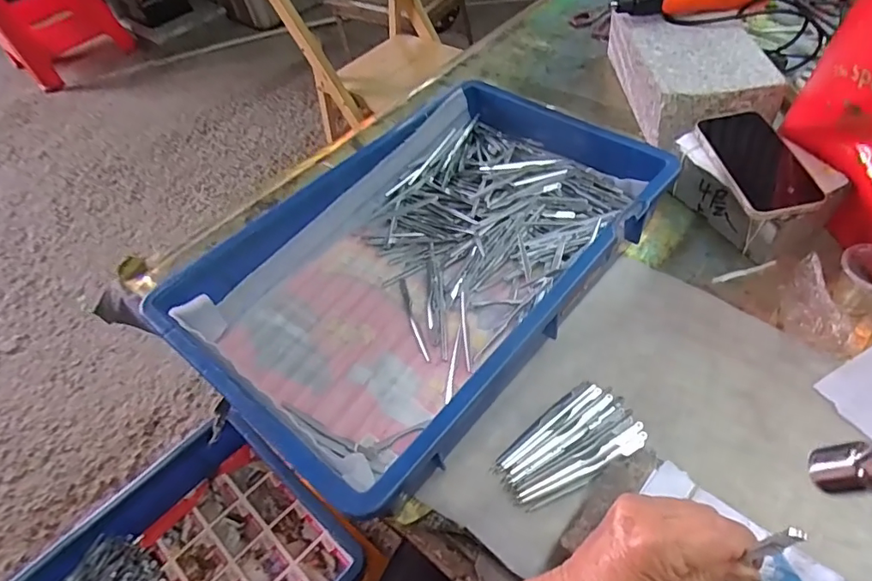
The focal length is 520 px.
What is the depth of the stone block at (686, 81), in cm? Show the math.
Edges: (618, 79), (787, 80)
True span ~ 21.5 cm
Span in pixels = sqrt((787 - 618)**2 + (80 - 79)**2) = 169 px
Distance = focal length * true span / span in pixels = 520 * 21.5 / 169 = 66.2 cm
